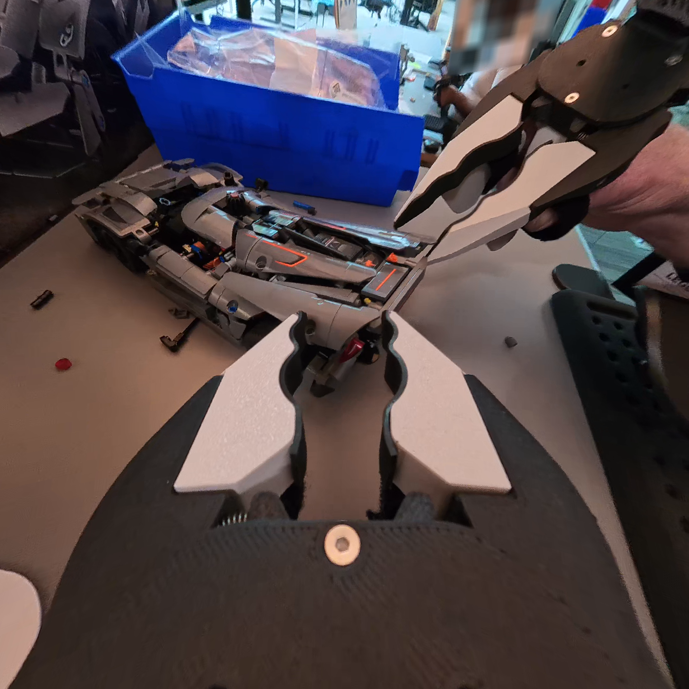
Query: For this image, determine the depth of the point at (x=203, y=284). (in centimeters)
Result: ~19.8 cm
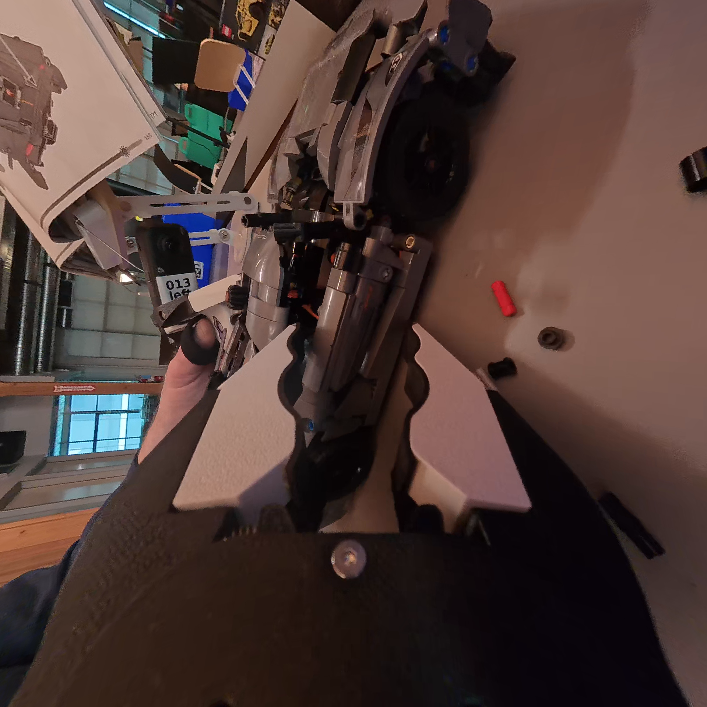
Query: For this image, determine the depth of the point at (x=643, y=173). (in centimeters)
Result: ~8.9 cm
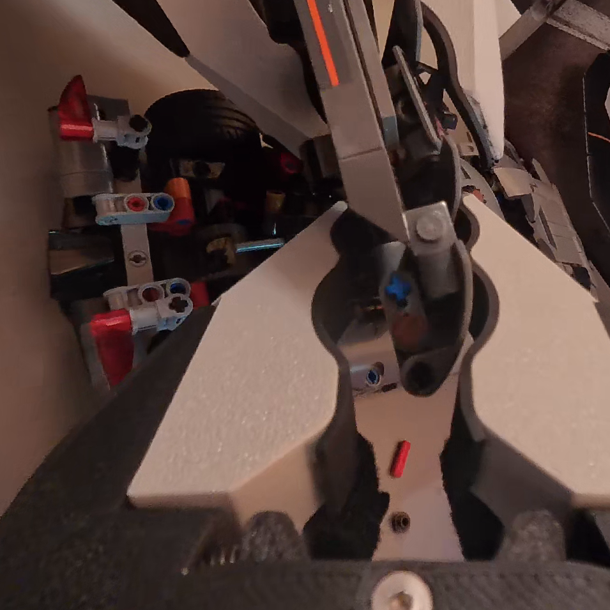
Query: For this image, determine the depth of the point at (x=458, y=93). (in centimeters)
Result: ~11.5 cm
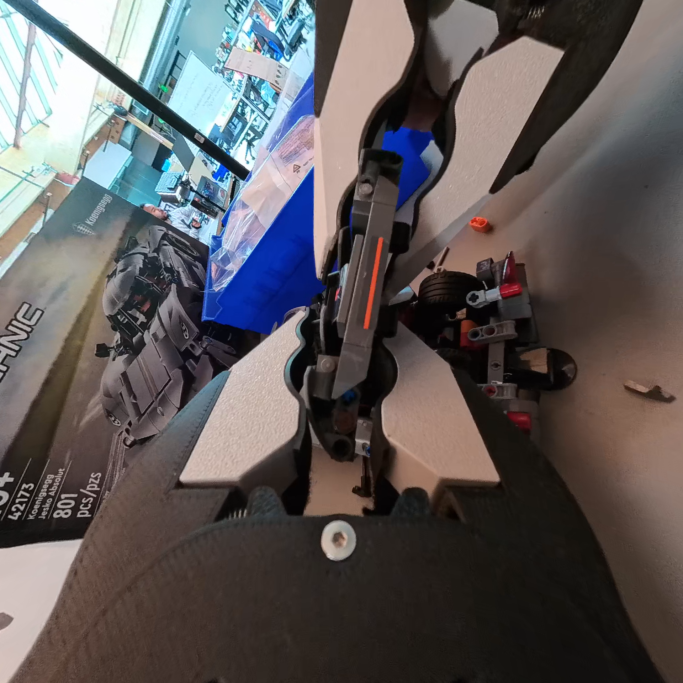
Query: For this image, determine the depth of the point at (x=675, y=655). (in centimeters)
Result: ~10.4 cm
